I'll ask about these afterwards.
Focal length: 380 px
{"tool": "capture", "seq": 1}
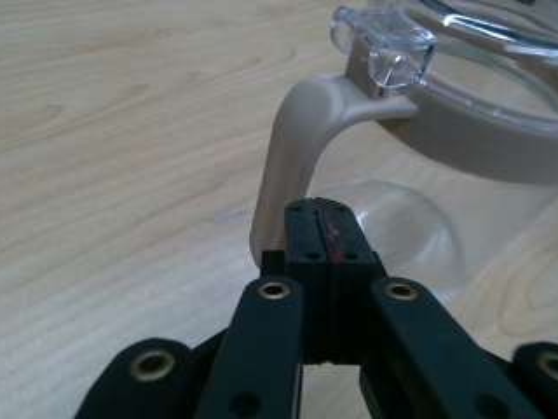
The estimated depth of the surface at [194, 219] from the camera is 17 centimetres.
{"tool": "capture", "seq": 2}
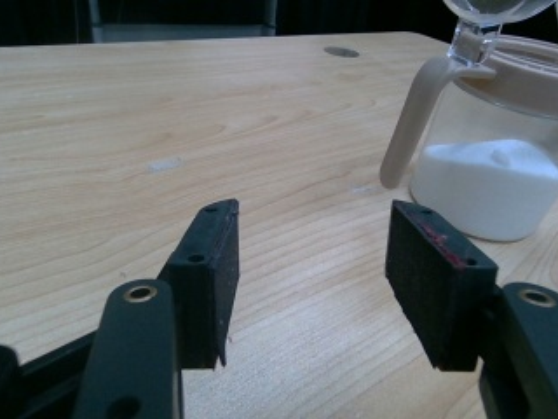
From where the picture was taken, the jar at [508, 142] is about 18 centimetres away.
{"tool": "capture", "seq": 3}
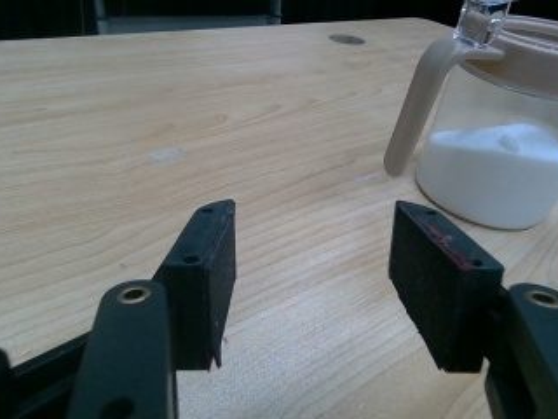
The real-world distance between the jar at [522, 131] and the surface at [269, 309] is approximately 14 centimetres.
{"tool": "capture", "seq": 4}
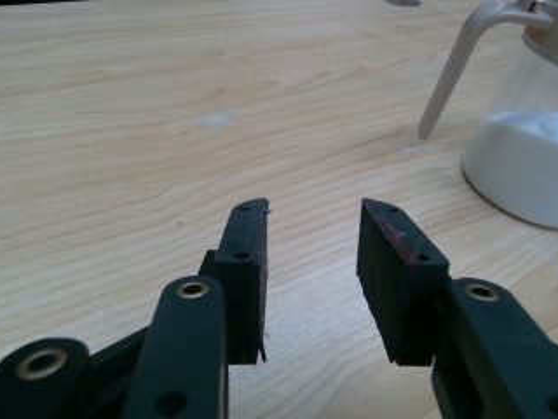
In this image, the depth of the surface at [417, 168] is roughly 22 centimetres.
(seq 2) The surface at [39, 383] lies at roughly 6 centimetres from the camera.
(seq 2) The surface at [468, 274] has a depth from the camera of 7 centimetres.
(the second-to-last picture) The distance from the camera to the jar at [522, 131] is 18 centimetres.
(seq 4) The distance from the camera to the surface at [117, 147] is 22 centimetres.
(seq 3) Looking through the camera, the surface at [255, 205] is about 21 centimetres away.
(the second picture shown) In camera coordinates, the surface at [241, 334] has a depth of 15 centimetres.
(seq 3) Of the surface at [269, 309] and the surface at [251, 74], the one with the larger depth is the surface at [251, 74].
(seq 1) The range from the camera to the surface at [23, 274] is 14 centimetres.
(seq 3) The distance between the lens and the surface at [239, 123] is 28 centimetres.
